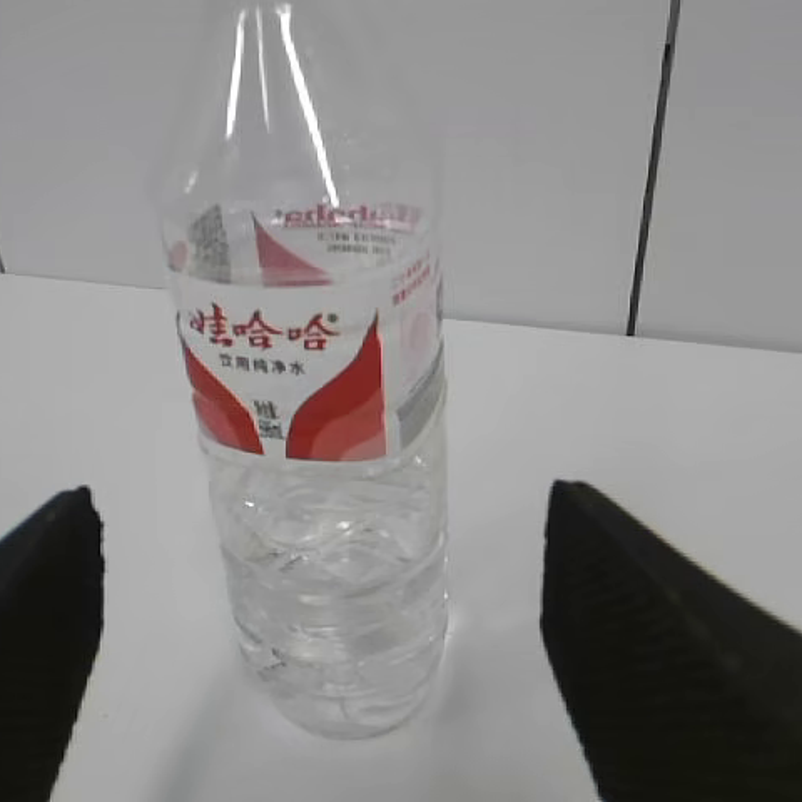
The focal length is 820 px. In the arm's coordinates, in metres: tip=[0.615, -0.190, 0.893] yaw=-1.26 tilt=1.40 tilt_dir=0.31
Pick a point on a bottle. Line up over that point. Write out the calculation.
Bottle: at (314, 500)
Spot straight below the gripper: below the picture
Offset right in the picture ≈ -0.001 m
Offset up in the picture ≈ 0.057 m
Picture right, in the arm's axes = (cos(yaw), sin(yaw)) = (cos(-1.26), sin(-1.26)) = (0.306, -0.952)
Picture up, in the arm's axes = (-sin(yaw), cos(yaw)) = (0.952, 0.306)
Move = offset right × picture right + offset up × picture up = -0.001 × (0.306, -0.952) + 0.057 × (0.952, 0.306) = (0.054, 0.018) m
Target = tip + move = (0.615, -0.190) + (0.054, 0.018) = (0.669, -0.172) m
Distance to move = √(0.054² + 0.018²) = 0.057 m
Already lined up (within 0.02 m)? 0.057 ≥ 0.02, so no
